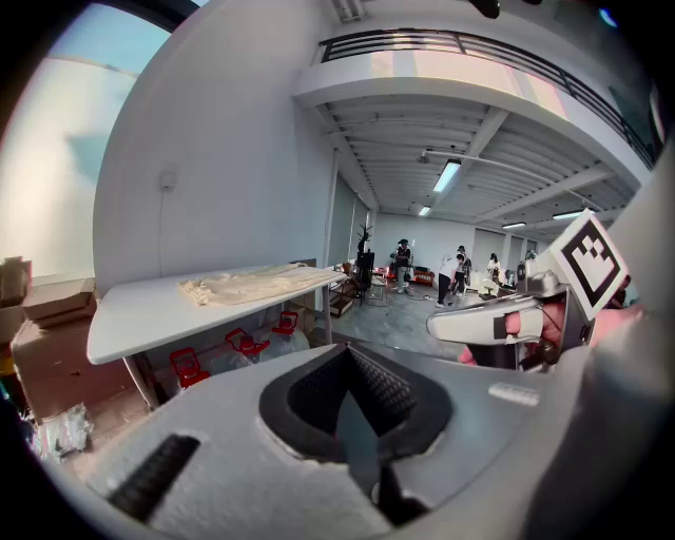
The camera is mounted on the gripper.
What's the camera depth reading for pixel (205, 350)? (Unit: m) About 0.51 m.
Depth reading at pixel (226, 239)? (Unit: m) About 0.91 m.
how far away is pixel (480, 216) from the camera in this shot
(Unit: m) About 4.11 m.
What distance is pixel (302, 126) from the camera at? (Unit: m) About 1.28 m.
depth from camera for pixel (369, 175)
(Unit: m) About 3.24 m.
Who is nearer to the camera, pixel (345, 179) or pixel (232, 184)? Pixel (232, 184).
